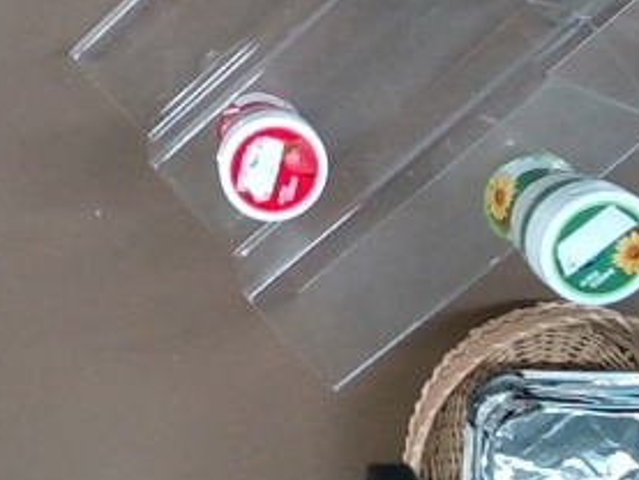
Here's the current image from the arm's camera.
**Let me know the depth of the point at <224, 372>.
A. 35.8cm
B. 65.6cm**
B.

**Is the point at <545, 241> or is the point at <552, 444> the farther one from the camera?
A. the point at <552, 444>
B. the point at <545, 241>**
A.

**does the camera sit more than 100cm from the point at <188, 17>
A. No
B. Yes**
A.

**Looking at this photo, what's the depth of the point at <630, 185>?
A. 38.1cm
B. 22.4cm
C. 64.9cm
D. 13.1cm**
C.

